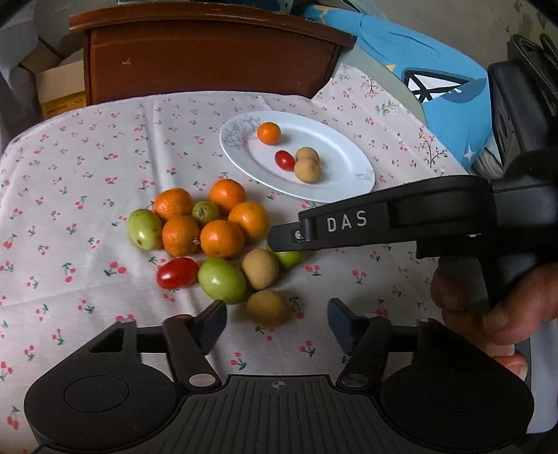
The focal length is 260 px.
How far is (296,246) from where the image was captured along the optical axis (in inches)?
5.94

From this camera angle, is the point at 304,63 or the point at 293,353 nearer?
the point at 293,353

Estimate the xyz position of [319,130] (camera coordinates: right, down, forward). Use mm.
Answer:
(62, -170, 374)

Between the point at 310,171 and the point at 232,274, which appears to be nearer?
the point at 232,274

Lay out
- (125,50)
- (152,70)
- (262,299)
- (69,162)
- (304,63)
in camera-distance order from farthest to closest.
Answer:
(304,63) → (152,70) → (125,50) → (69,162) → (262,299)

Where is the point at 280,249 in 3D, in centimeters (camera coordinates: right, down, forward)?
(0.0, 0.5, 16.8)

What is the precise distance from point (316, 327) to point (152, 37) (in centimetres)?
43.3

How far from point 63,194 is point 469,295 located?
0.334m

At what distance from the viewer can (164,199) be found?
194mm

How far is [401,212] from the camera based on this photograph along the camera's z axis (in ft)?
0.264

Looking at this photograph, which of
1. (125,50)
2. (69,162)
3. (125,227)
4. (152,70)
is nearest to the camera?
(125,227)

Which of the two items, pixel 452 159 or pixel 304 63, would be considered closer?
pixel 452 159

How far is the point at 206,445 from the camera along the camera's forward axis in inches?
1.51

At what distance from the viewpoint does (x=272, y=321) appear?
16.4 cm

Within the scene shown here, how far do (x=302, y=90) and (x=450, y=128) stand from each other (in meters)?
0.300

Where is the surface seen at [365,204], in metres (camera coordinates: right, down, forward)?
(0.031, -0.013, 0.091)

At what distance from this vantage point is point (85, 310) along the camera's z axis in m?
0.142

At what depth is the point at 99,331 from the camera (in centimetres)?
13.7

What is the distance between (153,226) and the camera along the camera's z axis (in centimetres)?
17.9

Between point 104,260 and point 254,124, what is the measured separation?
0.863ft

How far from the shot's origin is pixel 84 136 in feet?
0.833

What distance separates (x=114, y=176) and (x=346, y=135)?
36.5 cm

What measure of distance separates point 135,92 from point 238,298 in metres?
0.381
